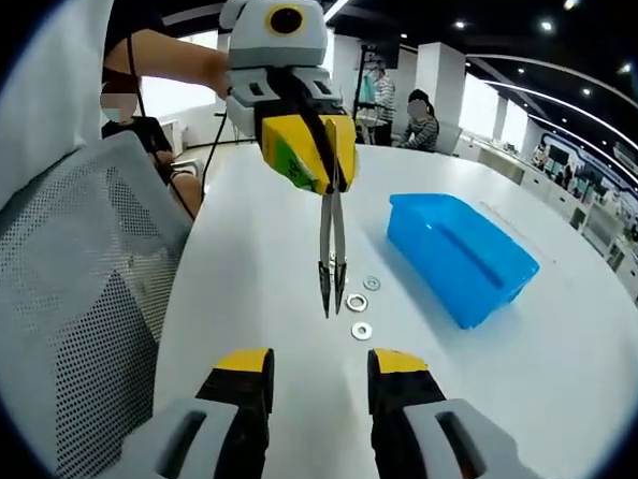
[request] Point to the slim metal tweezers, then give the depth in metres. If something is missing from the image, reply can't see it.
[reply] (338, 233), 0.114 m
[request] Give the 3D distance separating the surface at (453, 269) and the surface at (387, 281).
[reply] Approximately 0.066 m
